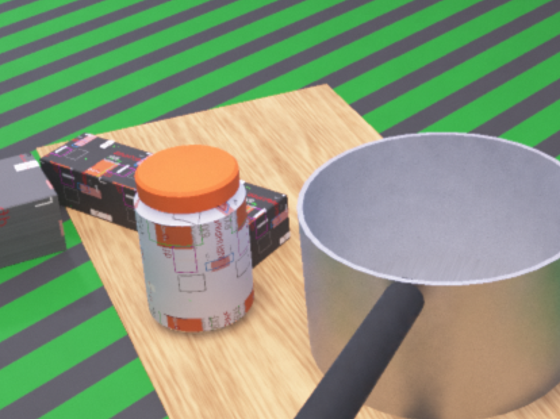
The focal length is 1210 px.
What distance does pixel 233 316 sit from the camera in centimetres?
75.5

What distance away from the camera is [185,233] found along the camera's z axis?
28.11 inches

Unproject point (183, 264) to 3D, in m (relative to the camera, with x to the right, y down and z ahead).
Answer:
(-0.057, 0.032, 0.726)

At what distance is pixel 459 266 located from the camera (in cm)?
79.6

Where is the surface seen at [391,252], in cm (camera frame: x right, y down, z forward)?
(7.4, 2.8, 80.3)

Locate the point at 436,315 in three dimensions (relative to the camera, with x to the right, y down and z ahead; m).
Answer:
(0.082, 0.056, 0.634)

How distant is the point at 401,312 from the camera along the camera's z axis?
1.968ft

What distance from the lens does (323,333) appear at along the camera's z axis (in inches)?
27.30

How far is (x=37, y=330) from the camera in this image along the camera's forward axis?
2.546 ft

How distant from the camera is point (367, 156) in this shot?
760 mm

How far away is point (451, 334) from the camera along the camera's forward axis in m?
0.64

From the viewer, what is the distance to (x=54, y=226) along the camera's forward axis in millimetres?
841
